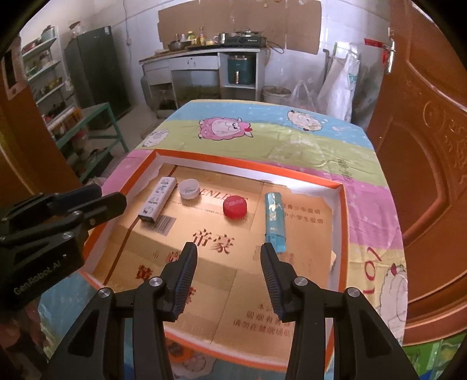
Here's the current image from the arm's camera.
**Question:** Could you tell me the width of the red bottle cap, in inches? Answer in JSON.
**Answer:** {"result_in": 1.1}

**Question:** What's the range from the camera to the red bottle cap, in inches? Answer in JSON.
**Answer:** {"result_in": 8.6}

